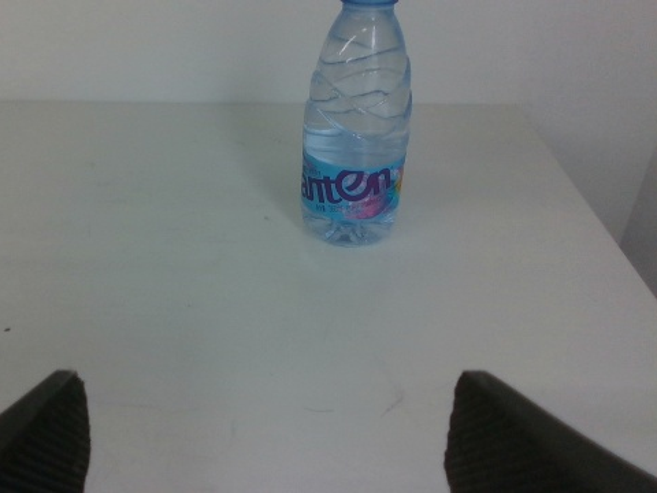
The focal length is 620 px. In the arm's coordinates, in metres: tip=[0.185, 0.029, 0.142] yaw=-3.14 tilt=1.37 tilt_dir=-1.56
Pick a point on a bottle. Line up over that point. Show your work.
Bottle: pixel (357, 107)
Spot straight below the gripper: below the image
Offset right in the image ≈ 0.058 m
Offset up in the image ≈ 0.259 m
Image right, in the arm's axes = (cos(yaw), sin(yaw)) = (cos(-3.14), sin(-3.14)) = (-1.000, -0.002)
Image up, in the arm's axes = (-sin(yaw), cos(yaw)) = (0.002, -1.000)
Move = offset right · image right + offset up · image up = 0.058 · (-1.000, -0.002) + 0.259 · (0.002, -1.000) = (-0.057, -0.259) m
New position = tip + move = (0.185, 0.029) + (-0.057, -0.259) = (0.128, -0.230) m
Length of the move = √((-0.057)² + (-0.259)²) = 0.265 m
Lined up before moving (within 0.02 m)? 0.265 ≥ 0.02, so no
